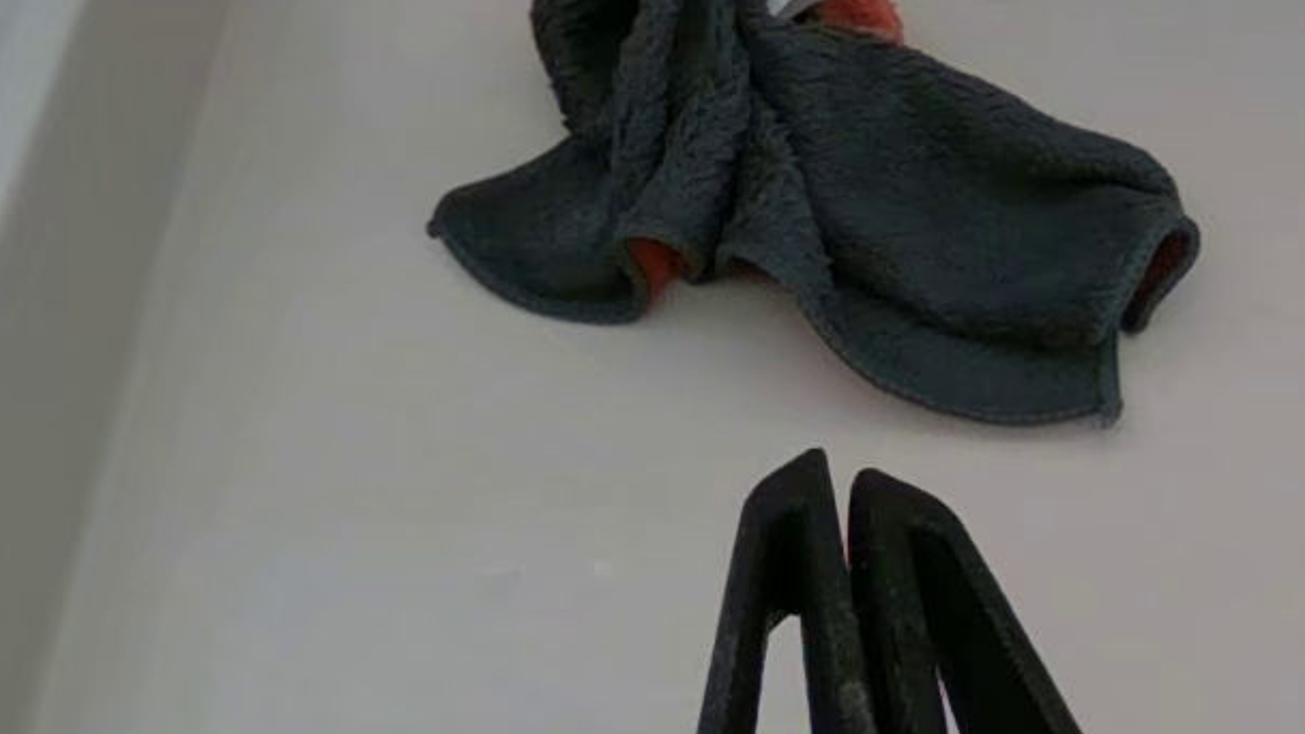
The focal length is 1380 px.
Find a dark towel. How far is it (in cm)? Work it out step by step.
Pixel: (973, 239)
Opposite edges: (538, 45), (1132, 330)
Size in the image = sqrt((1132 - 538)**2 + (330 - 45)**2) = 659 px
Actual size ~ 16.6 cm
Depth = focal length * actual size / size in the image = 1380 * 16.6 / 659 = 34.8 cm
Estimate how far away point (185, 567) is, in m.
0.303
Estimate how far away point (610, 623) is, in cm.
29.7
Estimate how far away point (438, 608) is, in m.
0.299
